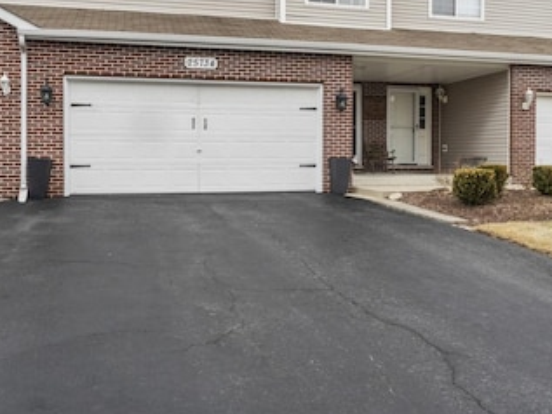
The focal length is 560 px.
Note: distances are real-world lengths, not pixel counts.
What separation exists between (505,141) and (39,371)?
1254 cm

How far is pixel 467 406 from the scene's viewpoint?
3079 millimetres

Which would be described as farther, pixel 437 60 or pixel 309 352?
pixel 437 60

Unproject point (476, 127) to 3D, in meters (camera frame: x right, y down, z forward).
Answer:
(5.20, -2.10, 14.79)

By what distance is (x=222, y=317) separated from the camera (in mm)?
4274

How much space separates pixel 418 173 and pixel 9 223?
10833 millimetres

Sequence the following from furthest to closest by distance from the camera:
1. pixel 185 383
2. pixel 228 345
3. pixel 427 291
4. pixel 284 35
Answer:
1. pixel 284 35
2. pixel 427 291
3. pixel 228 345
4. pixel 185 383

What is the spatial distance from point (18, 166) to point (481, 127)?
11.1 meters

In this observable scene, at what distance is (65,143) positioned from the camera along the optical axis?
34.7 feet

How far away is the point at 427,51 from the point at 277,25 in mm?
3645

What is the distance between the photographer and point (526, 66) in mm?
13157

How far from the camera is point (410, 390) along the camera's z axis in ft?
10.6

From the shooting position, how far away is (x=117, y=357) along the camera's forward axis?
3.48 meters

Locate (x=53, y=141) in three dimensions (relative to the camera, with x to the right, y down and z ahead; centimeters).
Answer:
(-430, -127, 1045)

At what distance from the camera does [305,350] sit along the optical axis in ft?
12.2

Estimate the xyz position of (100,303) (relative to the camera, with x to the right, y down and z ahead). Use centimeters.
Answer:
(-143, 78, 450)

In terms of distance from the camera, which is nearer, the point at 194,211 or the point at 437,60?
the point at 194,211

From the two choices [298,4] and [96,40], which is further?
[298,4]

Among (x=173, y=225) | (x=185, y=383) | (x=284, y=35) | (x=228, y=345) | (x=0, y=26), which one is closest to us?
(x=185, y=383)

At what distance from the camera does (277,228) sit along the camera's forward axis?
7.85m

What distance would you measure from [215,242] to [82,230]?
1.94 m

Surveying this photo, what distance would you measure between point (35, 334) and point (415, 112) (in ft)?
48.0

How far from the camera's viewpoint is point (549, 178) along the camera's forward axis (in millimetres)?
10647
